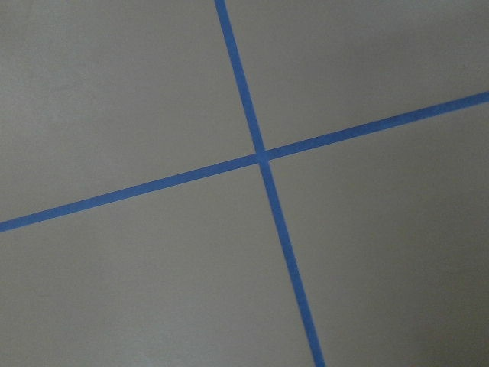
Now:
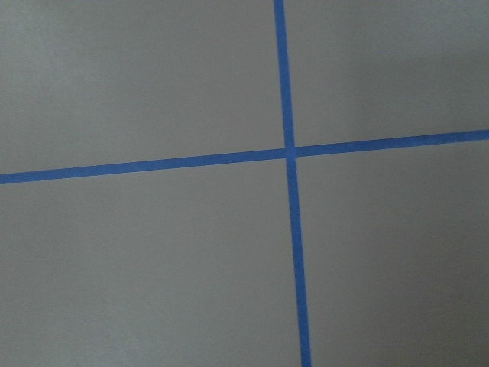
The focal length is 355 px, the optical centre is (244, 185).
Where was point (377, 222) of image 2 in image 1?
[359, 211]
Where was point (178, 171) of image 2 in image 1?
[157, 193]
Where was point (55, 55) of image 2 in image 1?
[22, 102]
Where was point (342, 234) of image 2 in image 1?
[327, 228]
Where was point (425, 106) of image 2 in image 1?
[390, 87]
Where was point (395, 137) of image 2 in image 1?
[364, 123]
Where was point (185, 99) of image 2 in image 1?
[151, 123]
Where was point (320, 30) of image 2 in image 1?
[271, 31]
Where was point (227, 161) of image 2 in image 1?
[202, 176]
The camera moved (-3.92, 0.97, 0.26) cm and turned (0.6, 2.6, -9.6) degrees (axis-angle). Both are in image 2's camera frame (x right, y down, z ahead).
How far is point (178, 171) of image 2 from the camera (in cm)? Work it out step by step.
In image 1: (157, 193)
Lens distortion: small
With the camera's turn undone = (157, 193) rotated by (-0.6, -2.6, 9.6) degrees = (139, 181)
Disparity in x = 139 - 178 = -39 px
Pixels from centre = 139 - 244 = -105 px
Depth = (focal length × move right - pixels from centre × move ahead) / disparity = (355 × (-3.92) - (-105) × 0.26) / (-39) = (-1391.6 - (-27.3)) / (-39) = -1364.3 / (-39) = 35.0 cm
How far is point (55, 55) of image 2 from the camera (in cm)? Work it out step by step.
In image 1: (22, 102)
Lens distortion: small
With the camera's turn undone = (22, 102) rotated by (-0.6, -2.6, 9.6) degrees = (17, 65)
Disparity in x = 17 - 55 = -38 px
Pixels from centre = 17 - 244 = -227 px
Depth = (focal length × move right - pixels from centre × move ahead) / disparity = (355 × (-3.92) - (-227) × 0.26) / (-38) = (-1391.6 - (-59.02)) / (-38) = -1332.58 / (-38) = 35.1 cm
